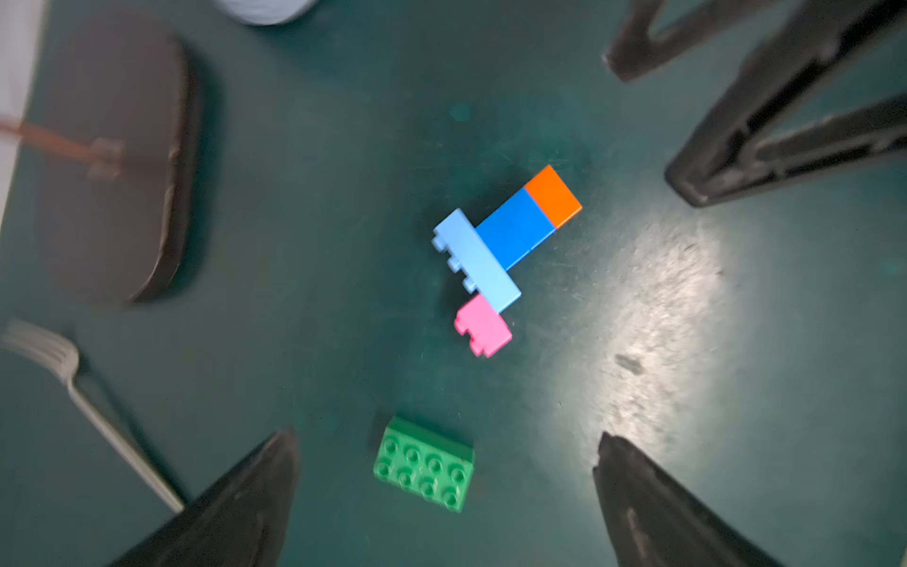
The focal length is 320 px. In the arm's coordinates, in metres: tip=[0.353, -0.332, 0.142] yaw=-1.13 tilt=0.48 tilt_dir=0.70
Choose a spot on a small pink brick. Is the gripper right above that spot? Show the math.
Small pink brick: at (476, 317)
Where the gripper would land: (474, 351)
Gap right in the picture ≈ 0.003 m
Gap up in the picture ≈ 0.027 m
Picture right, in the arm's axes = (cos(yaw), sin(yaw)) = (cos(-1.13), sin(-1.13)) = (0.427, -0.904)
Picture up, in the arm's axes = (-sin(yaw), cos(yaw)) = (0.904, 0.427)
Move = gap right × picture right + gap up × picture up = 0.003 × (0.427, -0.904) + 0.027 × (0.904, 0.427) = (0.026, 0.009) m
Goal = tip + move = (0.353, -0.332) + (0.026, 0.009) = (0.379, -0.323) m
Length of the move = √(0.026² + 0.009²) = 0.028 m
Lined up (within 0.02 m)? 0.028 ≥ 0.02, so no
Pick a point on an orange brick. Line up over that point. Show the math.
Orange brick: at (546, 187)
Where the gripper would land: (474, 351)
Gap right in the picture ≈ 0.042 m
Gap up in the picture ≈ 0.096 m
Picture right, in the arm's axes = (cos(yaw), sin(yaw)) = (cos(-1.13), sin(-1.13)) = (0.427, -0.904)
Picture up, in the arm's axes = (-sin(yaw), cos(yaw)) = (0.904, 0.427)
Move = gap right × picture right + gap up × picture up = 0.042 × (0.427, -0.904) + 0.096 × (0.904, 0.427) = (0.105, 0.003) m
Goal = tip + move = (0.353, -0.332) + (0.105, 0.003) = (0.458, -0.329) m
Length of the move = √(0.105² + 0.003²) = 0.105 m
Already lined up (within 0.02 m)? 0.105 ≥ 0.02, so no
